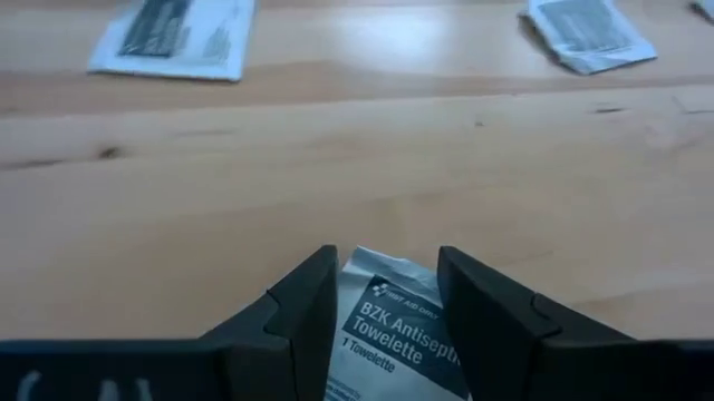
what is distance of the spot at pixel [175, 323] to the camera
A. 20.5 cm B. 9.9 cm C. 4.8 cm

B

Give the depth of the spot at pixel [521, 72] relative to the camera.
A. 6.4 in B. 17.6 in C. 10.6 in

A

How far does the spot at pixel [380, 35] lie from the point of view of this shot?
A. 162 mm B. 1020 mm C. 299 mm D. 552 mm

A

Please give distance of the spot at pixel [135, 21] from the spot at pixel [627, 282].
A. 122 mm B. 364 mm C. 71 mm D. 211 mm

D

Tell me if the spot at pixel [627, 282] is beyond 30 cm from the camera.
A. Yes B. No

B

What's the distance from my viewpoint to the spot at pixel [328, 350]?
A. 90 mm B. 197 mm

A

